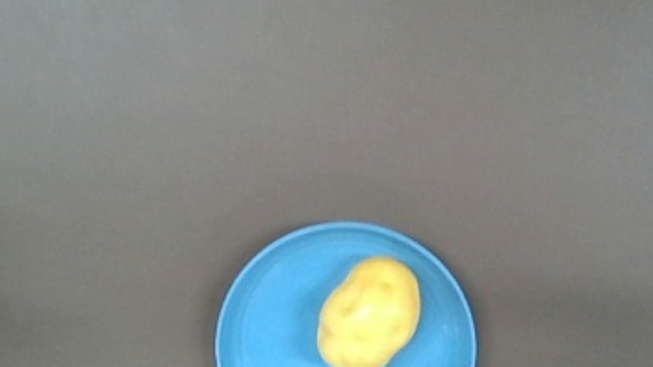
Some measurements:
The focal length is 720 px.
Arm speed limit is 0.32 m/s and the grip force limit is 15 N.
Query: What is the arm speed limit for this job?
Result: 0.32 m/s
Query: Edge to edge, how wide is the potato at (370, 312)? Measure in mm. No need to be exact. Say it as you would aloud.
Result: sixty-five millimetres
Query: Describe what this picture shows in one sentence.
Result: A yellow, potato-like object sits on a round blue plate on a plain grey-brown surface.
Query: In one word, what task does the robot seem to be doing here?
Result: Picking
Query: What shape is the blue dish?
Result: Round
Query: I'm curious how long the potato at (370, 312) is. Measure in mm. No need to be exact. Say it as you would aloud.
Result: ninety-two millimetres
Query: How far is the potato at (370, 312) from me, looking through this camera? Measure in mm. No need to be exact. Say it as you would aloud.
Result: five hundred thirteen millimetres
